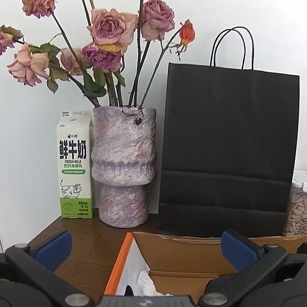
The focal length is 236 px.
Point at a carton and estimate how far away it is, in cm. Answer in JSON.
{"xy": [74, 164], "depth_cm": 47.9}
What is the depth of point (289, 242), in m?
0.29
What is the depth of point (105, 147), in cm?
42.9
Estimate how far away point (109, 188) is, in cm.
46.6
